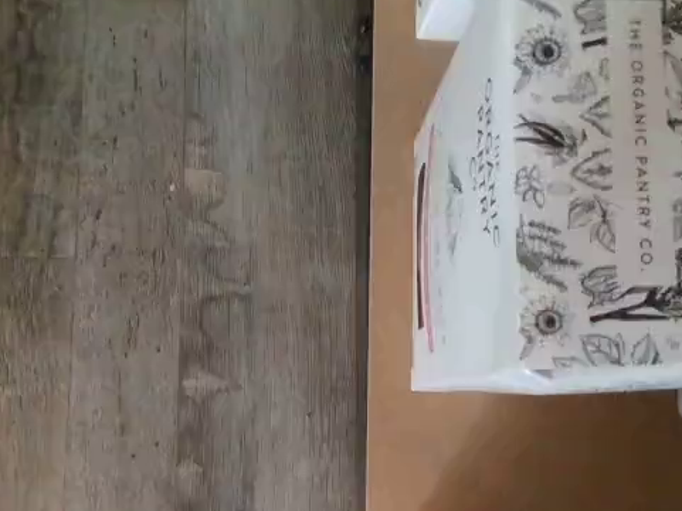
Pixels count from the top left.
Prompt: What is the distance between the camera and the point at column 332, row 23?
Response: about 48.6 centimeters

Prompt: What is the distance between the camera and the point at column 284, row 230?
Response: about 46.5 centimeters

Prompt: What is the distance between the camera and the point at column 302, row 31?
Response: about 48.5 centimeters

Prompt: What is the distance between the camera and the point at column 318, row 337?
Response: about 45.7 centimeters

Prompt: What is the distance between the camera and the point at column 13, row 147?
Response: about 46.5 centimeters

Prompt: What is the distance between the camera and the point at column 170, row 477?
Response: about 44.0 centimeters

